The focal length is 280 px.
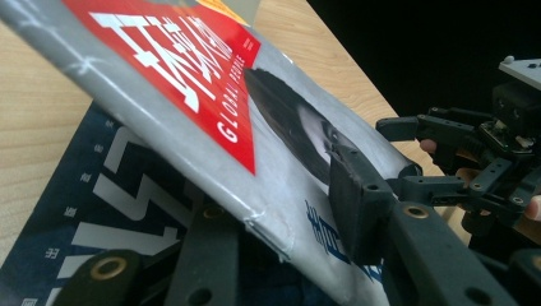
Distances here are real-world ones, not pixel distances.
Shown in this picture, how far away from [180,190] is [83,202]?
3.4cm

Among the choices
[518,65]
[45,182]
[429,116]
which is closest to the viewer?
[45,182]

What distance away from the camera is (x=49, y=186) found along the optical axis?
3.50 inches

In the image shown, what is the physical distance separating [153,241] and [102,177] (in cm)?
3.0

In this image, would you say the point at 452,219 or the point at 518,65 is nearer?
the point at 518,65

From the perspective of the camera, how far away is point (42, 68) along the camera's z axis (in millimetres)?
168

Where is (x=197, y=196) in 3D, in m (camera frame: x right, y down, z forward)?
(-0.027, 0.016, 0.101)

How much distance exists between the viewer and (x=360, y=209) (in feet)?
0.264

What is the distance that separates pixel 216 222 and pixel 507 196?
223 millimetres

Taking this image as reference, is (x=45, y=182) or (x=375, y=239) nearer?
(x=375, y=239)

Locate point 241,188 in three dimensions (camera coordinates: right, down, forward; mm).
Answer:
(-8, 9, 71)

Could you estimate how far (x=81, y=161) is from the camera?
0.324 ft

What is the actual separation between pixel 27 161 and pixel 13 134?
1.7 centimetres

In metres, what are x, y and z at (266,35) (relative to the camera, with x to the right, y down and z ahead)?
(-0.007, -0.159, 0.373)

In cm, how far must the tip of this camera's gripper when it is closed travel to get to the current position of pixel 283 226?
4.1

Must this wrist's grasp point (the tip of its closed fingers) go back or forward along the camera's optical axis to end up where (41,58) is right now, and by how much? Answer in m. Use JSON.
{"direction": "forward", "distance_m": 0.057}

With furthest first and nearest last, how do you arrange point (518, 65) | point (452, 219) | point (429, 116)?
point (452, 219)
point (429, 116)
point (518, 65)

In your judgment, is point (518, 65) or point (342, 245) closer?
point (342, 245)

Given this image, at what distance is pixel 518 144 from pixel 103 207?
10.91 inches

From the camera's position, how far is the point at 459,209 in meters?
0.437

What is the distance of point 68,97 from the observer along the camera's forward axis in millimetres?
167

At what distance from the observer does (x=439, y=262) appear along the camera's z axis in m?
0.056

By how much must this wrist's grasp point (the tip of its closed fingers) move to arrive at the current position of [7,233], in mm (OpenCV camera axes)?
(-123, 27, 4)

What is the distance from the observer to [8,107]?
0.475 ft

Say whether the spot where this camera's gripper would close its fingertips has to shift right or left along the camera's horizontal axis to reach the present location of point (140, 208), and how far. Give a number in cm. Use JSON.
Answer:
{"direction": "left", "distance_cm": 5.8}

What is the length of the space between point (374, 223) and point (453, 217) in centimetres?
41.4

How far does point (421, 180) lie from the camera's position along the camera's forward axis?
19.7 cm
